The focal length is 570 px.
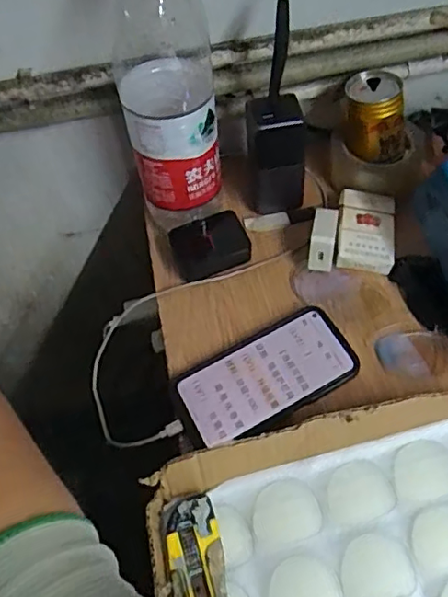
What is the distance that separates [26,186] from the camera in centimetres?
68.9

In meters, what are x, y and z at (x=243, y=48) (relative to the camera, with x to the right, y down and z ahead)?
(0.020, -0.257, 0.564)

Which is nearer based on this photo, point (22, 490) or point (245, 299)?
point (22, 490)

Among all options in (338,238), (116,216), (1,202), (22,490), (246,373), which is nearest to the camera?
(22,490)

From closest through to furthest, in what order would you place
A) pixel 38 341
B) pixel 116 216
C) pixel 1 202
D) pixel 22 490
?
pixel 22 490 → pixel 1 202 → pixel 116 216 → pixel 38 341

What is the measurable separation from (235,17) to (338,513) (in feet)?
1.585

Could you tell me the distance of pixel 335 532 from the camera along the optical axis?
449 millimetres

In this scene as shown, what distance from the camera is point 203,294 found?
0.584m

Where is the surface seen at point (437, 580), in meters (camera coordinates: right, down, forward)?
(0.156, 0.205, 0.427)

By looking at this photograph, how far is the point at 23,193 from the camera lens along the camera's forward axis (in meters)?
0.701

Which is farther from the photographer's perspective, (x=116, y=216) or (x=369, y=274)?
(x=116, y=216)

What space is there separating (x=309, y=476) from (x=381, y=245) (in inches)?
9.65

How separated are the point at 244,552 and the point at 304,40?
1.571 ft

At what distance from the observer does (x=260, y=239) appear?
2.046ft

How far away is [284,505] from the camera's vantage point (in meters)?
0.460

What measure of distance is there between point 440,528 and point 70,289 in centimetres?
63.3

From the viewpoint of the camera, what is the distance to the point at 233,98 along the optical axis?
62.3 cm

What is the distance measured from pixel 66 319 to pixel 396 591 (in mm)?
652

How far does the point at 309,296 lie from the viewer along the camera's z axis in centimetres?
58.7

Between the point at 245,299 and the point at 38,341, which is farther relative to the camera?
the point at 38,341

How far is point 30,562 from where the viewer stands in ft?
0.691

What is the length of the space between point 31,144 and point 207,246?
8.93 inches

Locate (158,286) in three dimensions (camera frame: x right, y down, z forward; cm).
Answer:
(-6.9, -1.3, 61.0)
